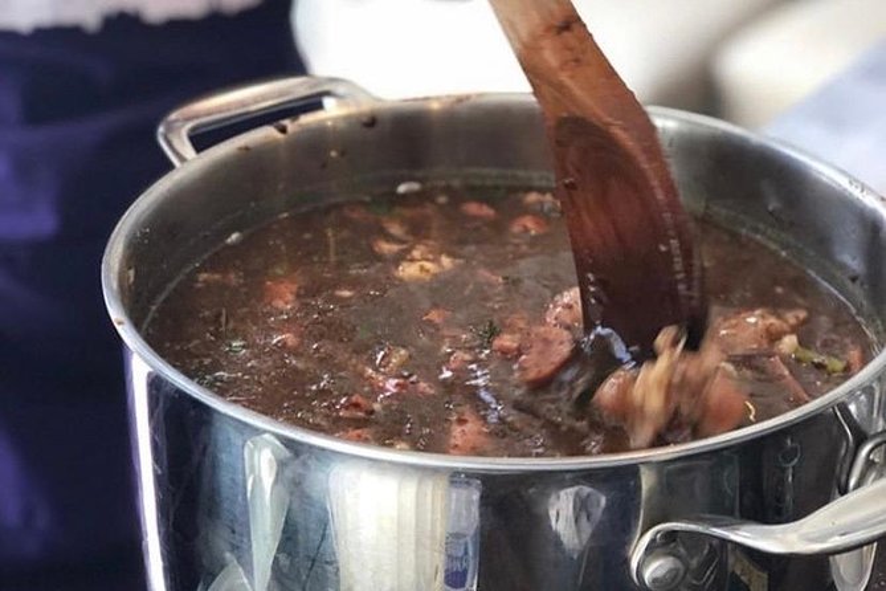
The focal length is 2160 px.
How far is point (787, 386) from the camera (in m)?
0.78
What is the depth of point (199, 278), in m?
0.85
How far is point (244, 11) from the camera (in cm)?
116.3
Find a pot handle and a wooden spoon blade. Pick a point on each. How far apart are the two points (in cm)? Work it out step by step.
Pot handle: pixel (246, 109), depth ≈ 89.8 cm
Wooden spoon blade: pixel (625, 239), depth ≈ 78.9 cm
Gap across the image ≈ 15.8 cm
Depth gap = 89.8 − 78.9 = 10.9 cm
Total distance = √(gap across the image² + depth gap²) = √(15.8² + 10.9²) = 19.2 cm
